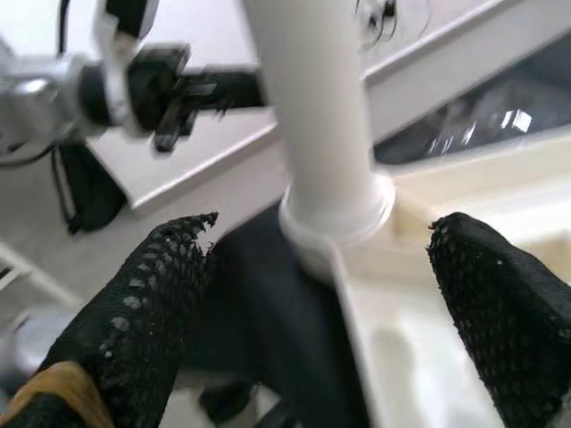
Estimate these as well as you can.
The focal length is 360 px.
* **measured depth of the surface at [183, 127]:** 25.0 centimeters
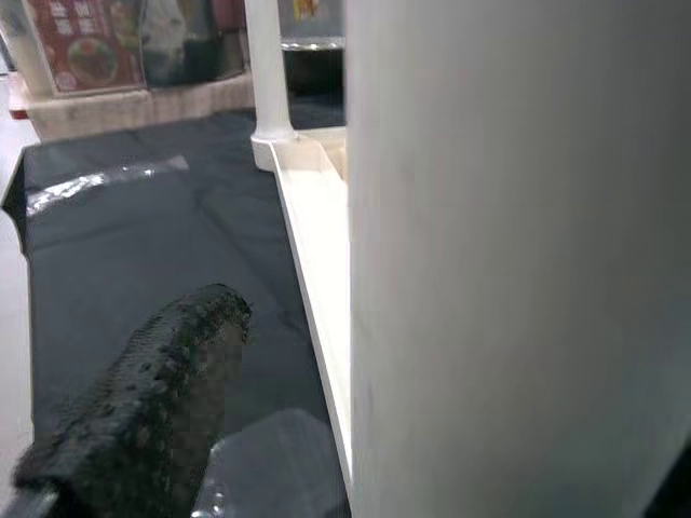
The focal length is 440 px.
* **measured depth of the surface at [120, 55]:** 85.0 centimeters
